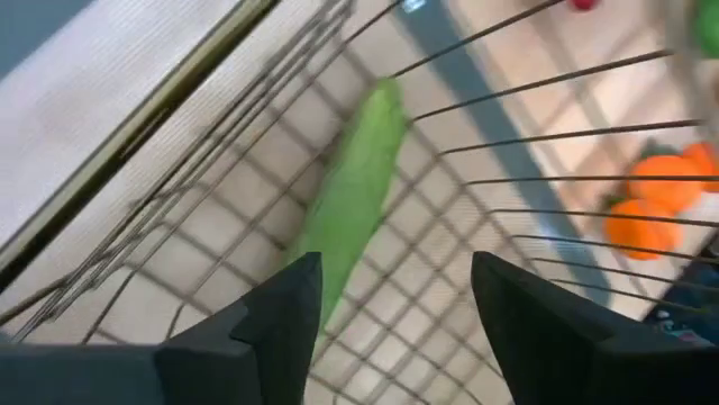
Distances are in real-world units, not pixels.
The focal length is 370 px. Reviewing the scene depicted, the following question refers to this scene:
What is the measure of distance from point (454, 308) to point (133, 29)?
0.783 feet

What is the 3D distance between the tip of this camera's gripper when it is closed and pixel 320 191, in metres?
0.08

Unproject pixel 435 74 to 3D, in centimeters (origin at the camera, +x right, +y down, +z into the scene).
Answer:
(4.2, -7.5, 20.9)

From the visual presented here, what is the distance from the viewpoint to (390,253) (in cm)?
22.4

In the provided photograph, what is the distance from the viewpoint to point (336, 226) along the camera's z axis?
0.568 ft

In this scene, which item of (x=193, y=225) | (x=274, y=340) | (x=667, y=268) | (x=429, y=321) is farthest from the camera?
(x=667, y=268)

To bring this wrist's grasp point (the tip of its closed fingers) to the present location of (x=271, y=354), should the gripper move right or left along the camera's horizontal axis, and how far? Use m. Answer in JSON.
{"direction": "left", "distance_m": 0.026}

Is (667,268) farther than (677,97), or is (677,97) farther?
(667,268)

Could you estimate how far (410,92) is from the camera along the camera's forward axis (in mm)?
206

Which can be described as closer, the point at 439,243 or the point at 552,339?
the point at 552,339

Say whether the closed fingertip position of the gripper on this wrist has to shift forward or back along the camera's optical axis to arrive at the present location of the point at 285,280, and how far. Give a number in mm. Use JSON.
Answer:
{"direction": "back", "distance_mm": 27}

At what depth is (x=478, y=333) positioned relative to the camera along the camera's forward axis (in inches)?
10.40

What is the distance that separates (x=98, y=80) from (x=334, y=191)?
11.1 cm

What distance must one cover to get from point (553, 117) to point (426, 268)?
0.442 feet

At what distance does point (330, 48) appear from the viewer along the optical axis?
18.5cm

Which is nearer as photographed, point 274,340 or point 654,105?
point 274,340

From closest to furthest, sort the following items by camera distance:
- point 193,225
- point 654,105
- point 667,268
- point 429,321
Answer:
point 193,225
point 429,321
point 654,105
point 667,268

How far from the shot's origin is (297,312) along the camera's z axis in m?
0.08

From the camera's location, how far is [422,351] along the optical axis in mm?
250

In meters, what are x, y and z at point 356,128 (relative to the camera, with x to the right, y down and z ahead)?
(-0.003, -0.037, 0.173)

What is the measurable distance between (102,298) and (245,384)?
159 millimetres

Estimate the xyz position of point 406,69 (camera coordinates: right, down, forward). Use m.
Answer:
(0.024, -0.076, 0.202)

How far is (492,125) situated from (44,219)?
0.788 ft

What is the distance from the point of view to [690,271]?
0.34 metres

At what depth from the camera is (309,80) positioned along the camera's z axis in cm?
18.4

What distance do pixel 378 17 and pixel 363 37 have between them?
1.3 centimetres

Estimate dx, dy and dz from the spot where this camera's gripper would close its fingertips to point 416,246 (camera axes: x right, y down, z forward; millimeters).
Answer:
(24, 7, 120)
